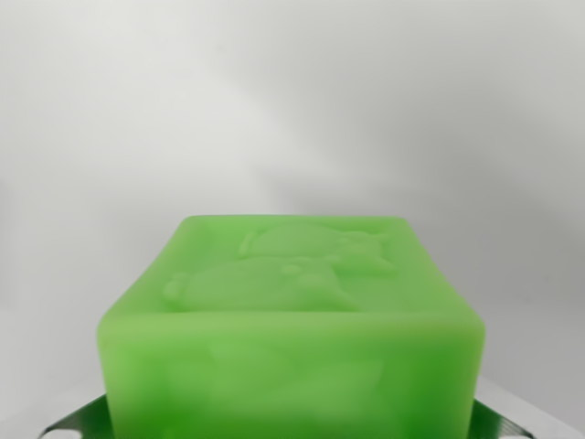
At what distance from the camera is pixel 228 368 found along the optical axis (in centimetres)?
7.0

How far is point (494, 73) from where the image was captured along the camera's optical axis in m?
0.164

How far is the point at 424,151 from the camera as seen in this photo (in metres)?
0.172

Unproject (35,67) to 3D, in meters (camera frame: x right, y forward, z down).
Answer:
(-0.092, 0.162, -0.053)

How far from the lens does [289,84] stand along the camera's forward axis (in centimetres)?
16.4

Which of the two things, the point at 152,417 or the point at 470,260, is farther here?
the point at 470,260

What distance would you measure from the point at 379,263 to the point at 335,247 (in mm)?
10

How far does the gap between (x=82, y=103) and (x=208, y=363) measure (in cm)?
13.1

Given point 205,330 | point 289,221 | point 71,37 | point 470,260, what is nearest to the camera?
point 205,330

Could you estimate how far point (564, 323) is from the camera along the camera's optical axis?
19.4cm

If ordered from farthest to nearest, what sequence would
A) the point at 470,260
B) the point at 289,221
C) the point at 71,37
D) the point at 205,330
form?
the point at 470,260 > the point at 71,37 > the point at 289,221 > the point at 205,330

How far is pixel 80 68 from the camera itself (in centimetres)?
16.2

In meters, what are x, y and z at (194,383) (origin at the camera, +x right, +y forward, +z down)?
(-0.016, 0.071, 0.025)

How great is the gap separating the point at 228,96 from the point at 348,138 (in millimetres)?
46

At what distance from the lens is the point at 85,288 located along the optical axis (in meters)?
0.186

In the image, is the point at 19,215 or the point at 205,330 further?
the point at 19,215

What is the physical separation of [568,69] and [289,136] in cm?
10.1

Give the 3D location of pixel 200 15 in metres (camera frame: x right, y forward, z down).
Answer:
(-0.033, 0.158, -0.070)

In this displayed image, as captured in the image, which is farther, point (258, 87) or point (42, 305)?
point (42, 305)

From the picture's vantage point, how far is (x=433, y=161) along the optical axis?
0.173m

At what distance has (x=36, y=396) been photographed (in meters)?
0.200

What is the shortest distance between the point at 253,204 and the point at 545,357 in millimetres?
140

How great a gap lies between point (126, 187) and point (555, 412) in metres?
0.206
